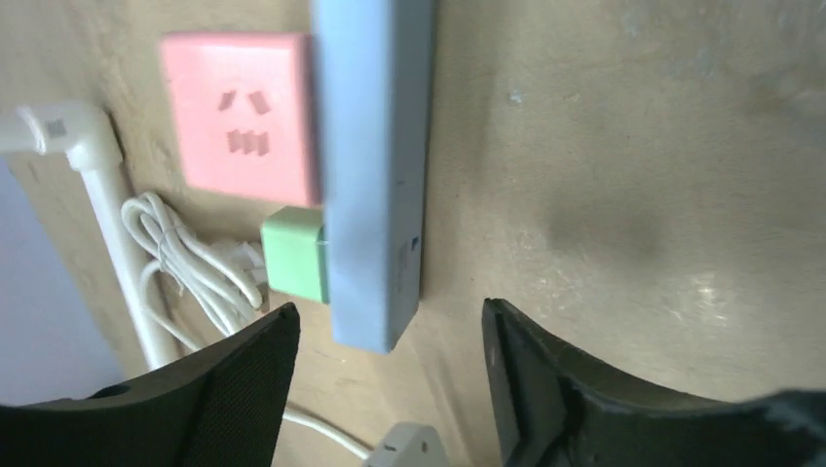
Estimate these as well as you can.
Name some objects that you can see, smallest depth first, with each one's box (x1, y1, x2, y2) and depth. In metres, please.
1. blue rectangular block: [314, 0, 434, 353]; 0.131 m
2. pink block: [161, 32, 320, 206]; 0.143 m
3. green block: [261, 207, 328, 304]; 0.191 m
4. white coiled cable: [121, 192, 369, 459]; 0.244 m
5. white metal pipe: [0, 101, 179, 370]; 0.297 m

